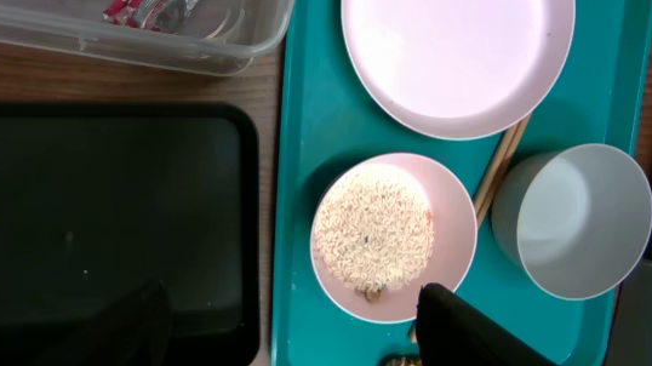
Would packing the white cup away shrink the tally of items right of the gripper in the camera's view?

Yes

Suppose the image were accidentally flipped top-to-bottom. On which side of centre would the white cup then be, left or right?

Right

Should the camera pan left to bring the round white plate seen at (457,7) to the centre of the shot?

No

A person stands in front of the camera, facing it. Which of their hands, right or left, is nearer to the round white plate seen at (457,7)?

Left

